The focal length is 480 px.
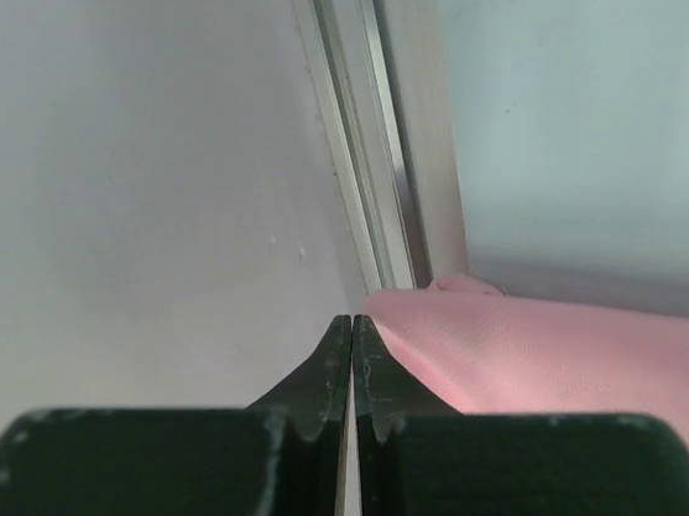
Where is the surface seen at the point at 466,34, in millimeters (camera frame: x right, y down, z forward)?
(30, -55, 116)

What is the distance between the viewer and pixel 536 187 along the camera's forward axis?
0.127 m

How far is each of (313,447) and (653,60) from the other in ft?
0.353

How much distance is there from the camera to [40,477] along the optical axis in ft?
0.095

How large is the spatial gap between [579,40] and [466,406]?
101mm

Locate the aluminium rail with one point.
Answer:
(390,129)

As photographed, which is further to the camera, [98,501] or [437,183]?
[437,183]

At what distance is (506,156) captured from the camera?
127 millimetres

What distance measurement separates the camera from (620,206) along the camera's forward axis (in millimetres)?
117

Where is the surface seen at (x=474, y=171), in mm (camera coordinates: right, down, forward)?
(37, -25, 134)

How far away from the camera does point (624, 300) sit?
12.9 cm

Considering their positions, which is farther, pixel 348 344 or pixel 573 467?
pixel 348 344

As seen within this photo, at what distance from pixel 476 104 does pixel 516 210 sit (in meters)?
0.032

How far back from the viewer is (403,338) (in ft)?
0.483

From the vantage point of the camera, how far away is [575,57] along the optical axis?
0.106 metres

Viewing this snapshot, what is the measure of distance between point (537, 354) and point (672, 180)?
55mm

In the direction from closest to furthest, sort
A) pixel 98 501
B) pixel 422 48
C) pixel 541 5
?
1. pixel 98 501
2. pixel 541 5
3. pixel 422 48

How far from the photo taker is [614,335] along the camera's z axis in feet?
0.395
